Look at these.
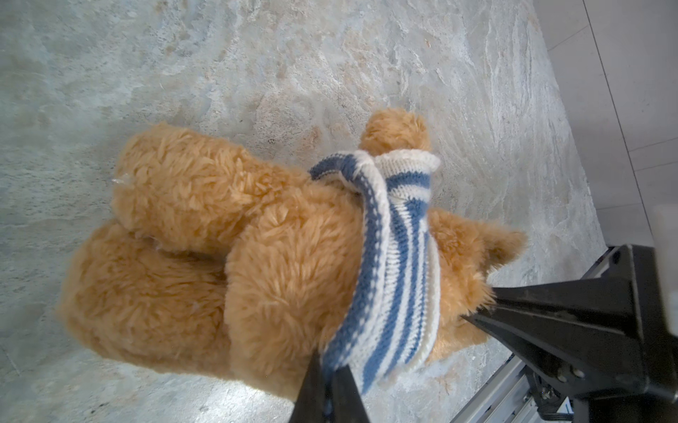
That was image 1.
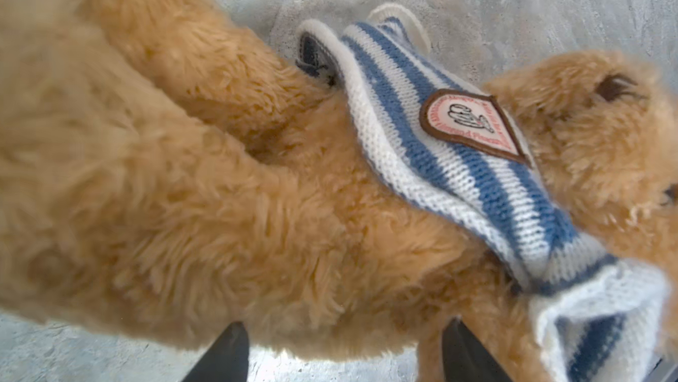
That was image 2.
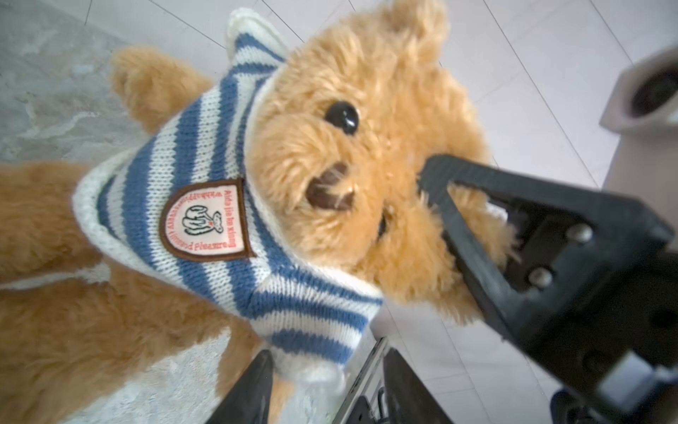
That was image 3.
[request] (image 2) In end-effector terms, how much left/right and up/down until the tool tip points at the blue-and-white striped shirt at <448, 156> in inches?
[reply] right by 1.4, up by 1.3
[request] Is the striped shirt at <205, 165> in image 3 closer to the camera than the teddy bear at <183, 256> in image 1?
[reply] Yes.
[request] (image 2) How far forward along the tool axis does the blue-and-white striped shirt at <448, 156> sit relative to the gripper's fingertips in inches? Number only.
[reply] 1.4
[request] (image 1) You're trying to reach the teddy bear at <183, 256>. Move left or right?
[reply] left
